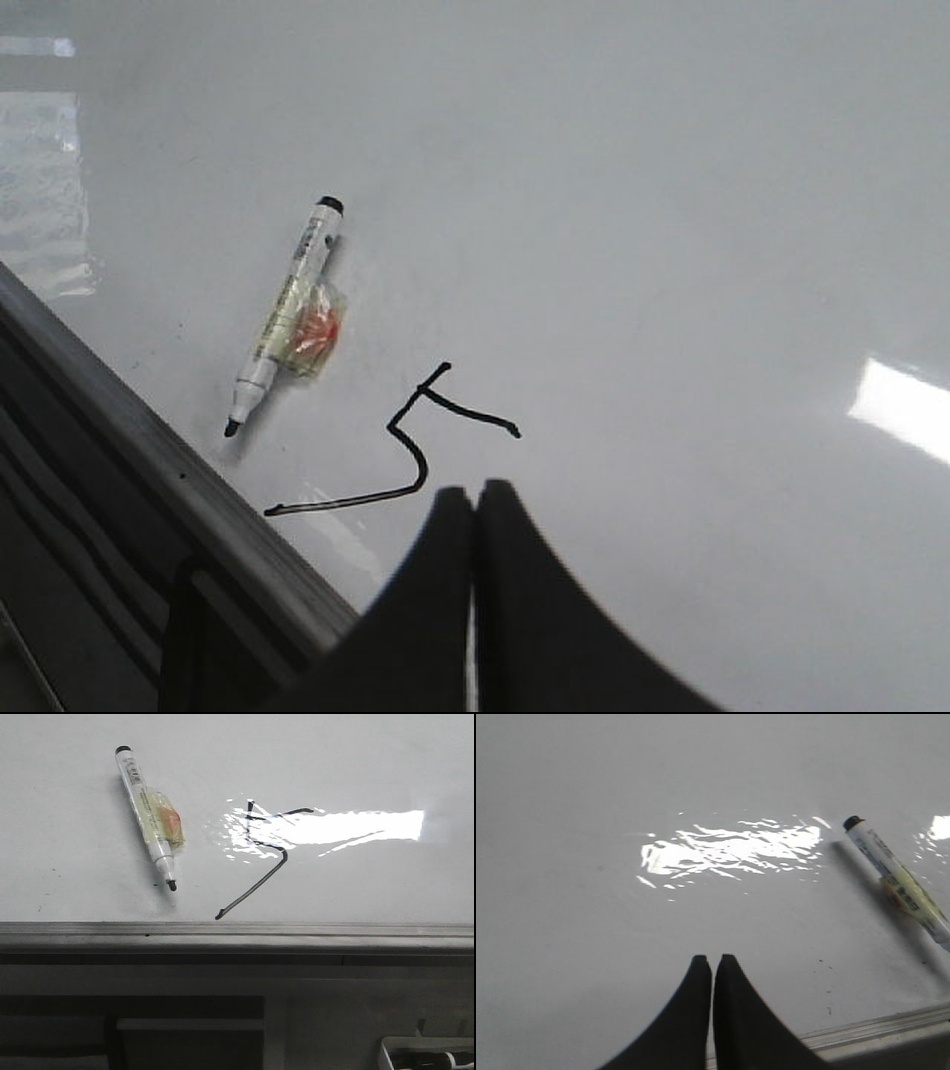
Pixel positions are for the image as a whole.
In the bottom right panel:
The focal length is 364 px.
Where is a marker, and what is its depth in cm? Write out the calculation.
Pixel: (895, 878)
Edge pixels: (888, 894), (911, 874)
Span in pixels = sqrt((911 - 888)^2 + (894 - 874)^2) = 30 px
Actual span ≈ 2.1 cm
Depth = focal length * actual span / span in pixels = 364 * 2.1 / 30 = 25.5 cm
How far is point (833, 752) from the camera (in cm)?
31.4
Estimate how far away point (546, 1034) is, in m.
0.190
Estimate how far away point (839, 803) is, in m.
0.294
